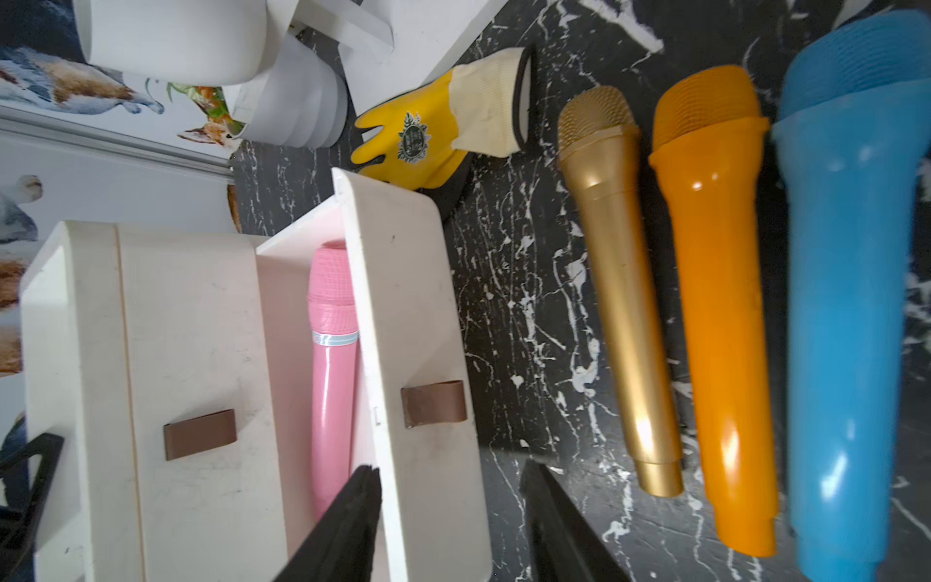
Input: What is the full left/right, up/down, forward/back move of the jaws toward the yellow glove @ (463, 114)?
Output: The yellow glove @ (463, 114) is 0.007 meters to the right, 0.093 meters up and 0.253 meters forward.
